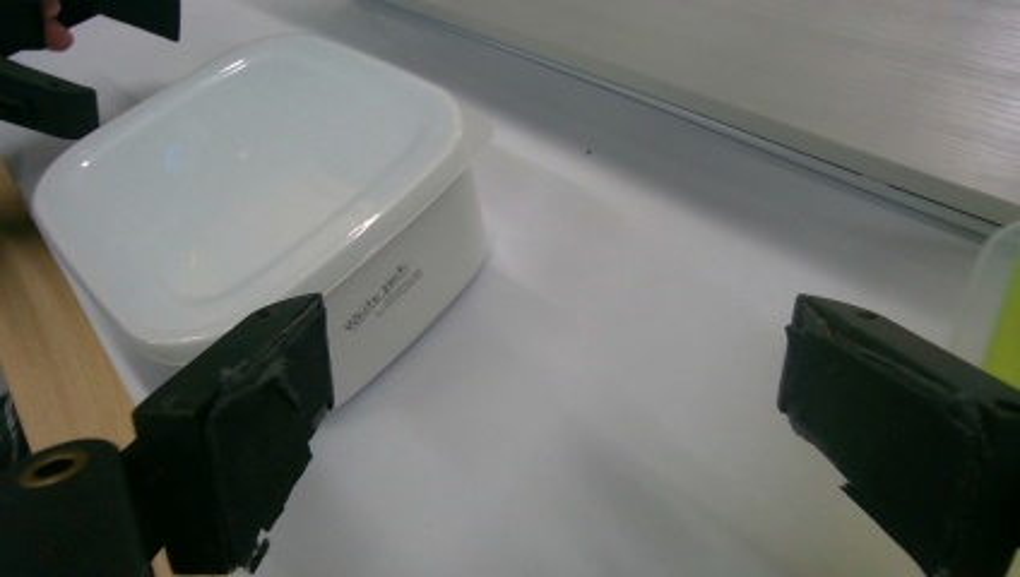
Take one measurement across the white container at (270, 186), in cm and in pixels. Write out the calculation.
Real span ~ 11.3 cm
Edge pixels: (132, 340), (427, 82)
Span in the image = sqrt((427 - 132)**2 + (340 - 82)**2) = 392 px
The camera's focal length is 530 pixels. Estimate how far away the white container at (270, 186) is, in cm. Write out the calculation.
Depth = focal length * real span / span in the image = 530 * 11.3 / 392 = 15.3 cm
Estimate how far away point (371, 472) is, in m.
0.165
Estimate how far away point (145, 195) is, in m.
0.162
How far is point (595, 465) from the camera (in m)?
0.156
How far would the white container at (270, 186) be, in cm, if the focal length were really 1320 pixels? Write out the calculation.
Depth = focal length * real span / span in the image = 1320 * 11.3 / 392 = 38.1 cm
